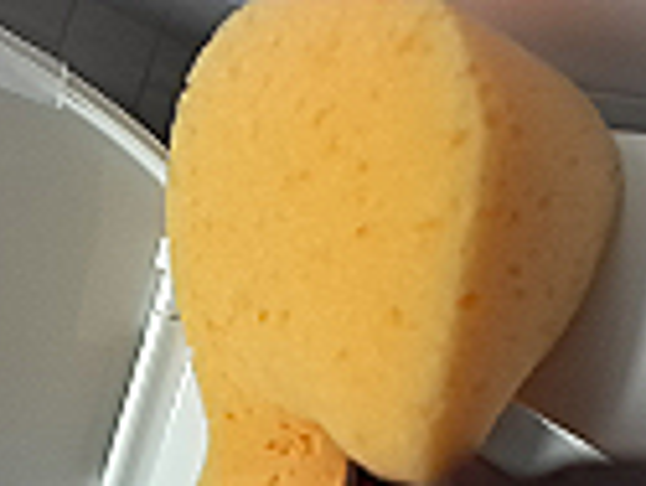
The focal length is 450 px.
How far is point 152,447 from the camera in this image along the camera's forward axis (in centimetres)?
25.3

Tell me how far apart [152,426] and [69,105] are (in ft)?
0.577

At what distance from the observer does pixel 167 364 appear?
0.251 m

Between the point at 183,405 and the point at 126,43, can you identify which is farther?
the point at 126,43

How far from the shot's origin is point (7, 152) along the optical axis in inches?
8.54

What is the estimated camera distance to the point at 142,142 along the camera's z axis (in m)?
0.230

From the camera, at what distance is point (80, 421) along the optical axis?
0.256m

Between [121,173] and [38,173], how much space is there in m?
0.038

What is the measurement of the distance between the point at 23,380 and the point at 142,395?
61 millimetres

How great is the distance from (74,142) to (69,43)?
271 mm

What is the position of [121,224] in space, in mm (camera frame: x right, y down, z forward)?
(-111, -10, 248)

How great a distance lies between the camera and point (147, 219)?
25.4 centimetres

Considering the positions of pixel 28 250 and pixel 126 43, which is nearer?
pixel 28 250

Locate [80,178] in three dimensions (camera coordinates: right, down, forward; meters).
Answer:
(-0.126, -0.034, 0.234)

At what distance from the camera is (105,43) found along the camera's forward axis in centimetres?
44.6

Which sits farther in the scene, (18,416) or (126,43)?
(126,43)

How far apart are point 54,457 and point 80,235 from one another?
0.128m

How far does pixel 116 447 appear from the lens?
255mm

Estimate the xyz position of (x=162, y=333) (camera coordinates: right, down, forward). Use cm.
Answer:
(-8.8, 5.0, 24.8)

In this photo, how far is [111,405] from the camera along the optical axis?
26.2cm

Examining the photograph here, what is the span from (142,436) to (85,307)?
0.260ft
